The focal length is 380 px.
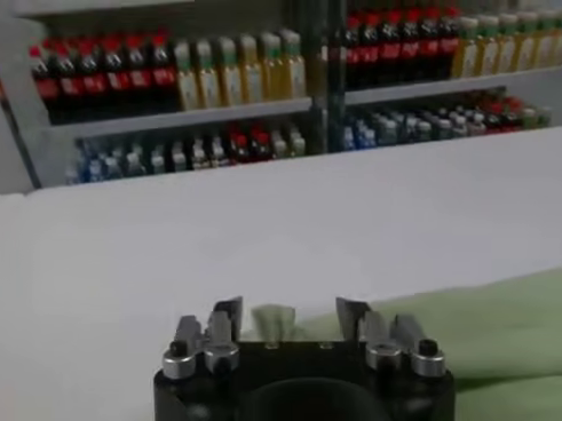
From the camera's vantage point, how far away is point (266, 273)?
37.9 cm

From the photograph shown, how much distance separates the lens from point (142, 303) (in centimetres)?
34.9

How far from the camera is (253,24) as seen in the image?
1438mm

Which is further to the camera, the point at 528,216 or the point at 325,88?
the point at 325,88

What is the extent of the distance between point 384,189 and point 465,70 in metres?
1.08

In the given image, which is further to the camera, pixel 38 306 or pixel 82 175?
pixel 82 175

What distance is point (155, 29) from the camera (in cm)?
136.2

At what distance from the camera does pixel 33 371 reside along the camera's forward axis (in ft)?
0.94

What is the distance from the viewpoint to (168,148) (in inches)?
54.99

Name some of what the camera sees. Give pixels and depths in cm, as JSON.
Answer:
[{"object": "shirt", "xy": [519, 333], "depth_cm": 30.0}]

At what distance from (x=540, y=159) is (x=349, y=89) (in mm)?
804

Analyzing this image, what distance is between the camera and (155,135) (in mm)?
1451

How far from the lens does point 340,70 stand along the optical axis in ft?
3.84

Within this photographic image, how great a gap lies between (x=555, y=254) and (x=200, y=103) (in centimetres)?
108.2

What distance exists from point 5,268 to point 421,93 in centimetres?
132.3

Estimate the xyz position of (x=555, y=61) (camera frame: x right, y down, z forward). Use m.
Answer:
(0.992, -0.539, 1.397)

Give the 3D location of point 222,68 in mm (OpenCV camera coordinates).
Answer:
(-189, -458, 1215)

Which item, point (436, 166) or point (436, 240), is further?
point (436, 166)
